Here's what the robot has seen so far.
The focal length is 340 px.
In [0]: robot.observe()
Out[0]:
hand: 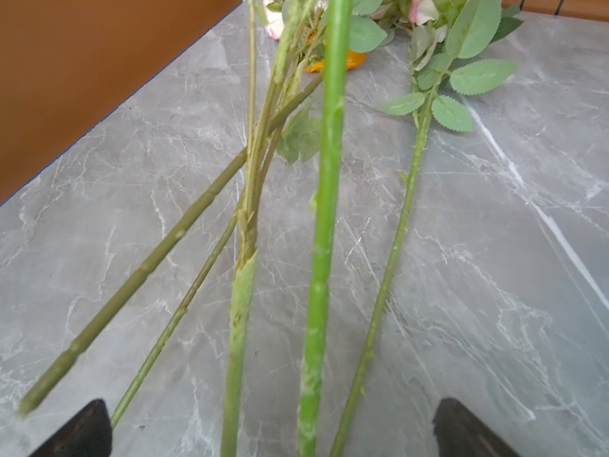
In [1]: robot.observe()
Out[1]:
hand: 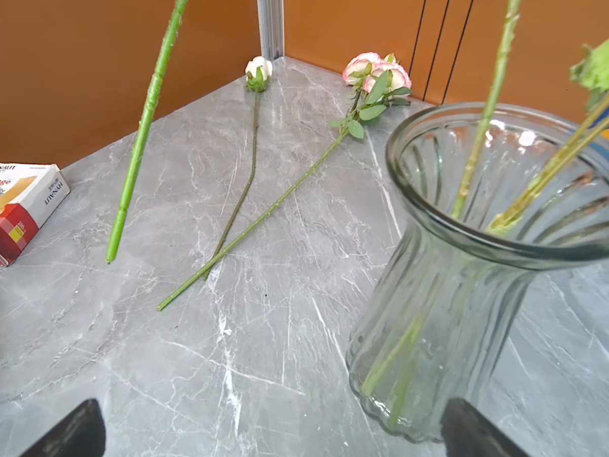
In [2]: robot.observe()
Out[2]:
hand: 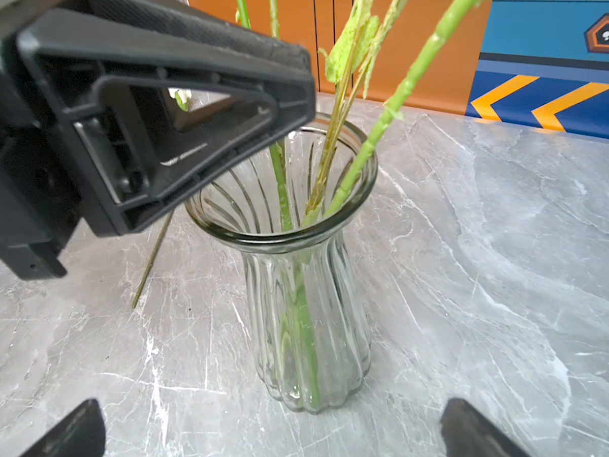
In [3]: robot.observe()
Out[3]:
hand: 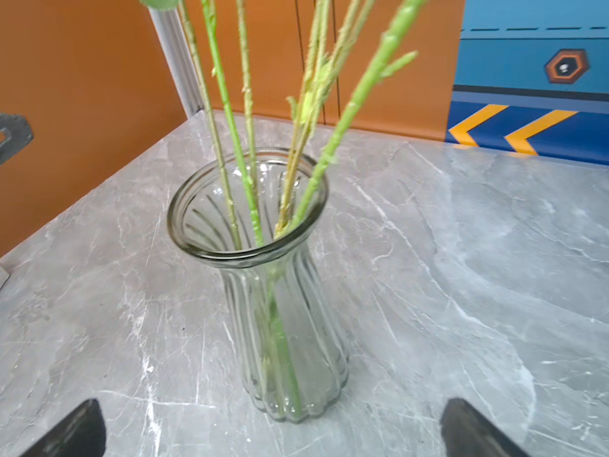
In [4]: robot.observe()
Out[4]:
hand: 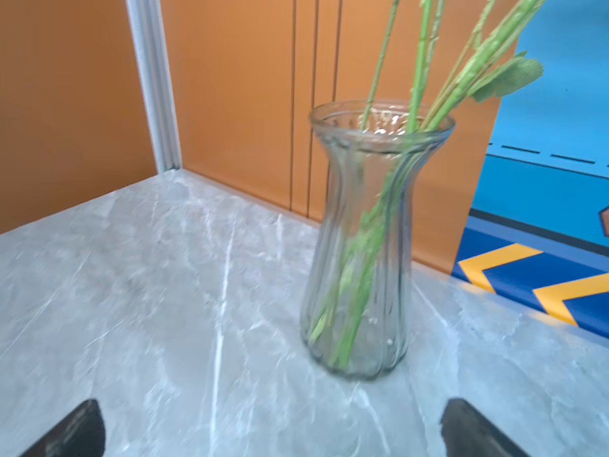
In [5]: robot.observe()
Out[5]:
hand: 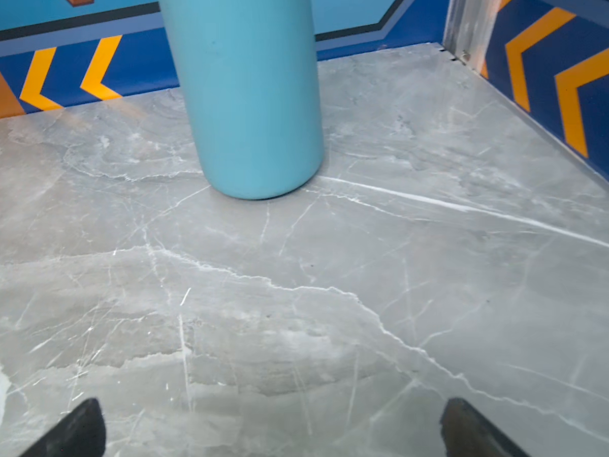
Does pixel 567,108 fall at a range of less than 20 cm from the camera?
no
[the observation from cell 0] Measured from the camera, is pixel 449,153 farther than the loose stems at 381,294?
yes
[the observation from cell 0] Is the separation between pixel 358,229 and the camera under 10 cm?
no
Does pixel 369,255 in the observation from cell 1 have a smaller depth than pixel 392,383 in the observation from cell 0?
no
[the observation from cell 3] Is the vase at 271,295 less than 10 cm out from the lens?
no
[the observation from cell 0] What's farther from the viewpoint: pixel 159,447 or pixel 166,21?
pixel 166,21
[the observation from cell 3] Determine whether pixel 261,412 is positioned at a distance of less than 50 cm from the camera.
yes
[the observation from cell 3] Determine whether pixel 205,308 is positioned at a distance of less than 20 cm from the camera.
no
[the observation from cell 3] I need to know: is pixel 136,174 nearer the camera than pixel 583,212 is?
no
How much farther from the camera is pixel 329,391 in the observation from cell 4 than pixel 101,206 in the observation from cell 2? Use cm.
20.1 cm
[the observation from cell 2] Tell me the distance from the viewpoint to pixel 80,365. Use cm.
34.4 cm
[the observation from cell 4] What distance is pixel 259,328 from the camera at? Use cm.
36.8 cm
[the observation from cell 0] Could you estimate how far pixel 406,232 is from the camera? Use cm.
25.0 cm
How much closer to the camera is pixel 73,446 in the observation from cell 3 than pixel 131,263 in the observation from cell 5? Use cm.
14.8 cm
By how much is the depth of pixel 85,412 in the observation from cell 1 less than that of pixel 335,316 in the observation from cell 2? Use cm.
13.9 cm
